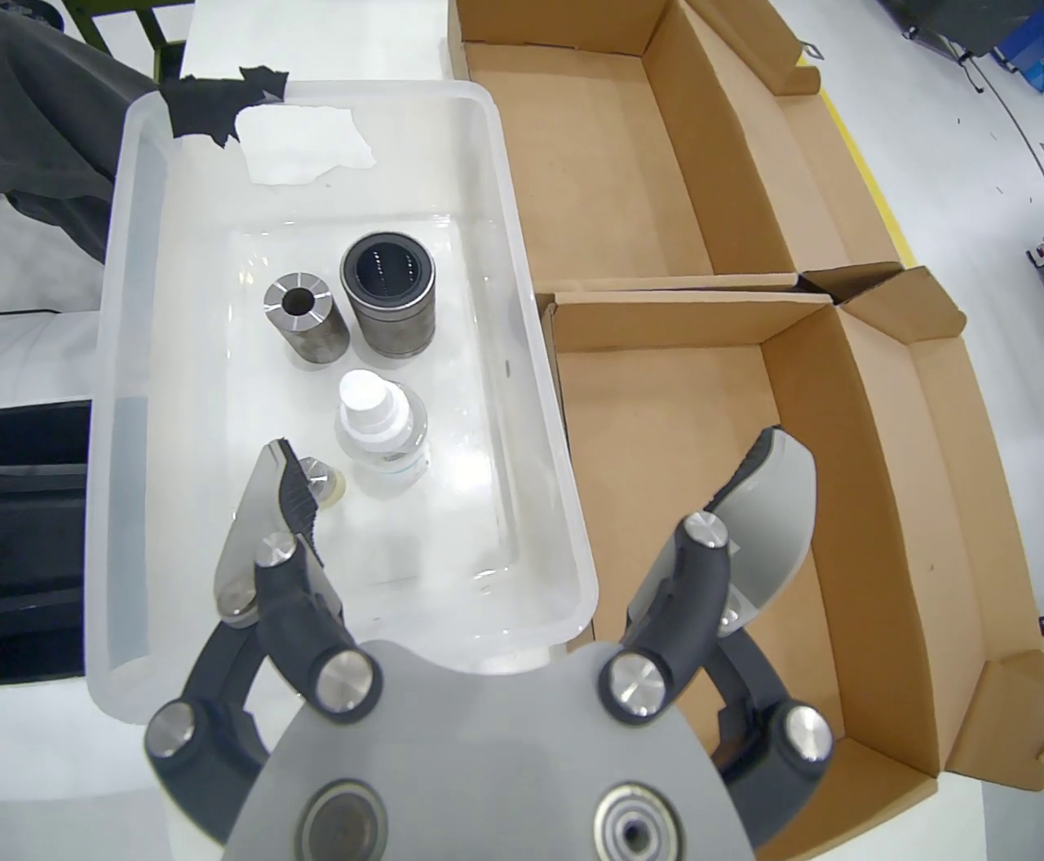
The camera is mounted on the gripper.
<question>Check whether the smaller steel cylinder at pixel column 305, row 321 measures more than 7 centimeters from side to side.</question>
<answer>no</answer>
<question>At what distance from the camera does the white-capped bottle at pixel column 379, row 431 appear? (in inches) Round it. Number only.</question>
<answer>6</answer>
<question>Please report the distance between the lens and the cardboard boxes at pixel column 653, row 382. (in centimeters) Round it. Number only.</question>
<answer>30</answer>
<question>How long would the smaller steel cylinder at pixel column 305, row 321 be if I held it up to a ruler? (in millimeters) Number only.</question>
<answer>59</answer>
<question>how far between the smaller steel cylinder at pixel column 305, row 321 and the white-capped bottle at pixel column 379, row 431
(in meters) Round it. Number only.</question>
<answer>0.12</answer>
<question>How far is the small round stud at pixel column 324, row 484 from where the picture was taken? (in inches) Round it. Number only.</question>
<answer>8</answer>
